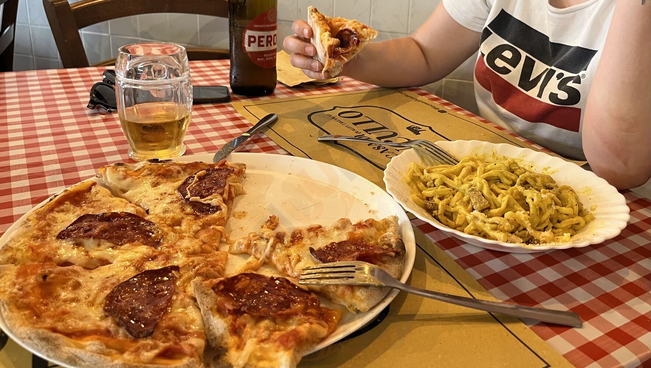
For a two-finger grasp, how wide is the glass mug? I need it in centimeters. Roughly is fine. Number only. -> 7
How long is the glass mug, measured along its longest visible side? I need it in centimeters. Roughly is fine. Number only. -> 11
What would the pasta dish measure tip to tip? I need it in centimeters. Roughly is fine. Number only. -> 16
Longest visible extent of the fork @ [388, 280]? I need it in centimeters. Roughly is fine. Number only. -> 20
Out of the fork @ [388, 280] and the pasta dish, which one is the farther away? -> pasta dish
